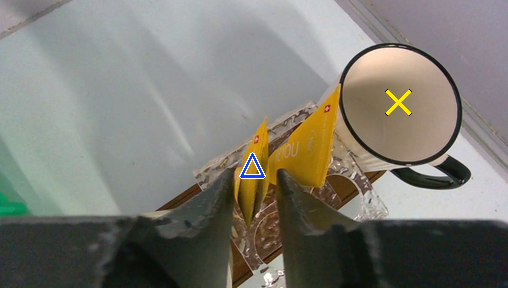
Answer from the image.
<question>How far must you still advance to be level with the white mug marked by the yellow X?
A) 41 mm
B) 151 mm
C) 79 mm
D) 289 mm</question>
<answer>C)</answer>
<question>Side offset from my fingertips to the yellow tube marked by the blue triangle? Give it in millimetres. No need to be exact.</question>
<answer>left 1 mm</answer>
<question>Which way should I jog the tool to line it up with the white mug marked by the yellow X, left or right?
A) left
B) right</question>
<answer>B)</answer>
